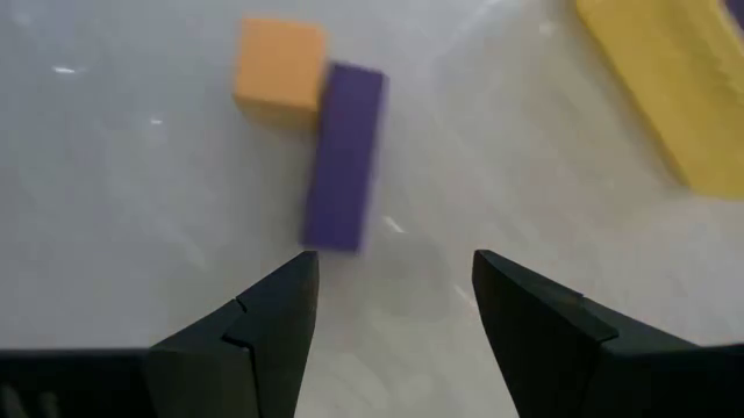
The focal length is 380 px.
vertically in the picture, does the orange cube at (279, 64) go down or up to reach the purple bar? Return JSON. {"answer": "down"}
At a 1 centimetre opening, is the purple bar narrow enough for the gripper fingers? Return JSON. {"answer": false}
